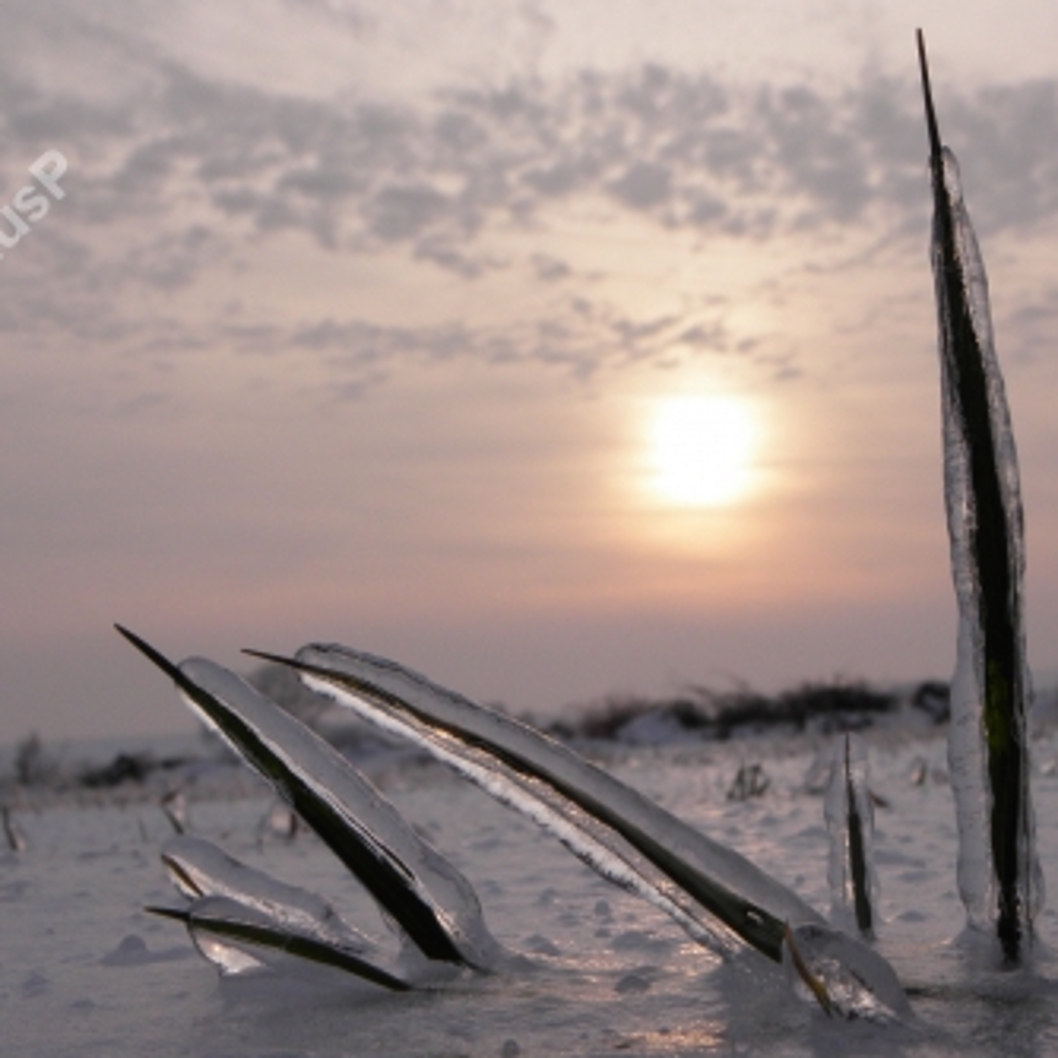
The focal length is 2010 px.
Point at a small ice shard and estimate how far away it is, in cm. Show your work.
Location: (980, 574)
Edge pixels: (917, 36), (1012, 961)
Span in the image = sqrt((1012 - 917)**2 + (961 - 36)**2) = 930 px
Actual span ~ 12.0 cm
Distance = focal length * actual span / span in the image = 2010 * 12.0 / 930 = 25.9 cm
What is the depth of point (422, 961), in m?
0.291
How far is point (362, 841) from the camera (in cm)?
28.9
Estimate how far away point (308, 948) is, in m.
0.277
